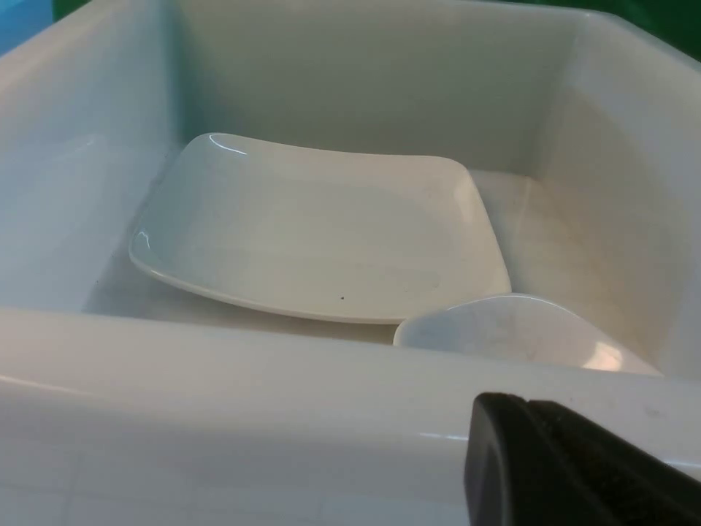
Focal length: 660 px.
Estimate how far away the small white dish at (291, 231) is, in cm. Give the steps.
Real size ≈ 26.2 cm
Edges: (142, 212), (499, 251)
Apparent size = √((499 - 142)² + (251 - 212)²) = 359 px
Distance from the camera = focal length × real size / apparent size = 660 × 26.2 / 359 = 48.2 cm
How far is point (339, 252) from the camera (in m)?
0.46
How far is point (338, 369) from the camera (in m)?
0.15
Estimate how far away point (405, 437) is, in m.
0.13
